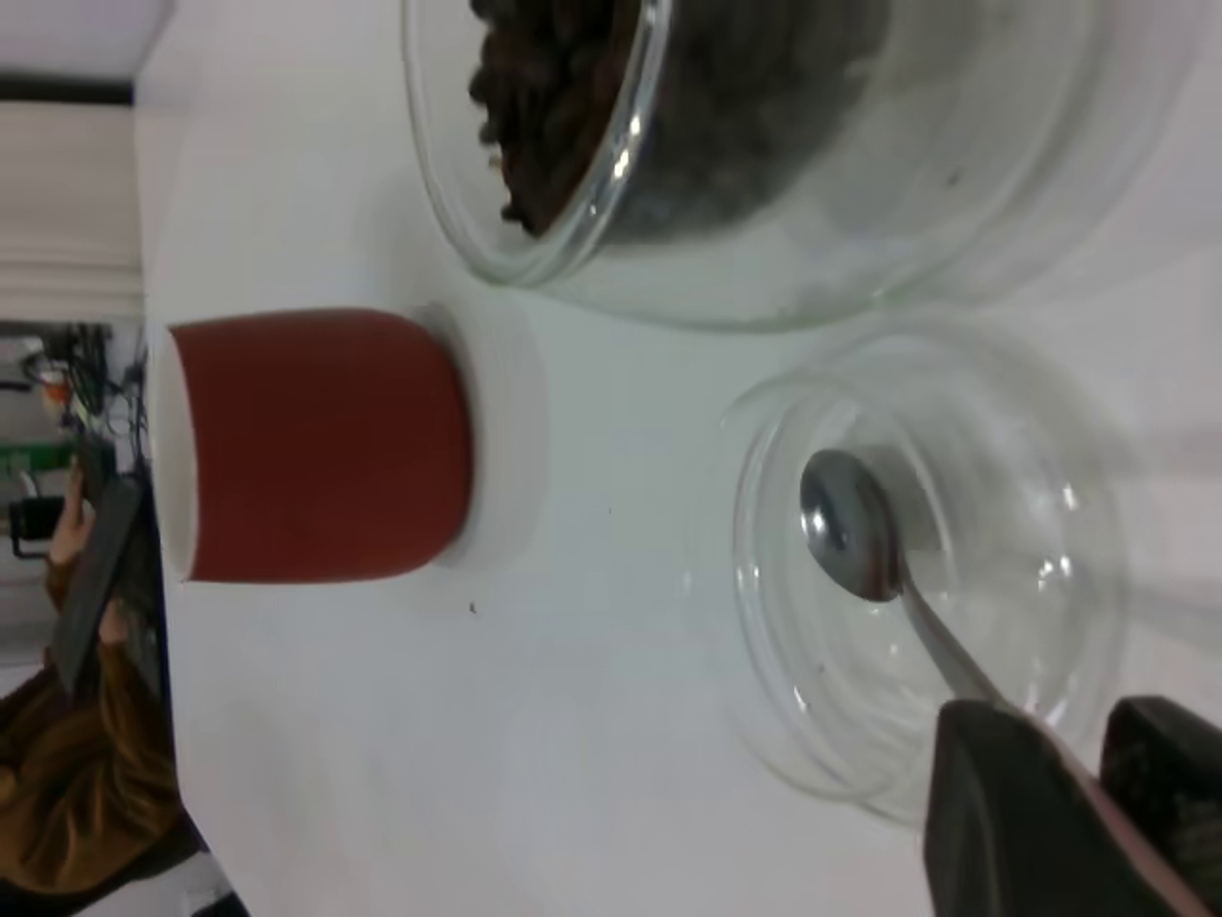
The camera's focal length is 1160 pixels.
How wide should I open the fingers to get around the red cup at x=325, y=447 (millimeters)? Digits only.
110
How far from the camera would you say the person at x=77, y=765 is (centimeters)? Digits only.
197.9
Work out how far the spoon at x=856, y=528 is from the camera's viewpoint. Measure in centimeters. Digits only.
21.1
